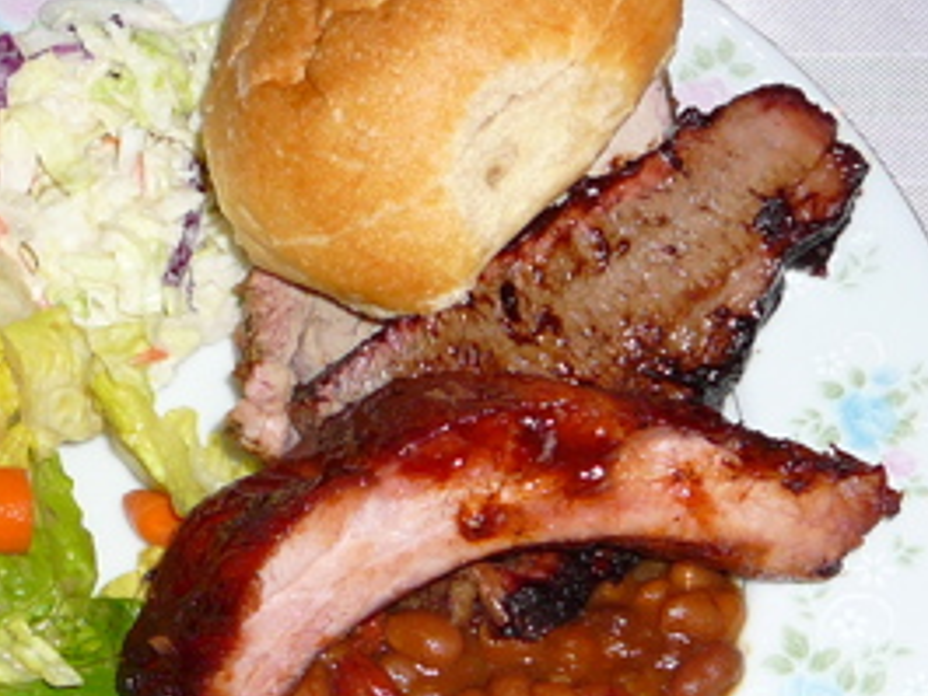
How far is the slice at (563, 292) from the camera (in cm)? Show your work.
Edges: (230, 423), (859, 192)
Actual span ≈ 12.7 cm
Span in pixels = sqrt((859 - 230)^2 + (423 - 192)^2) = 670 px
Focal length ≈ 2270 px
Depth = focal length * actual span / span in pixels = 2270 * 12.7 / 670 = 43.0 cm
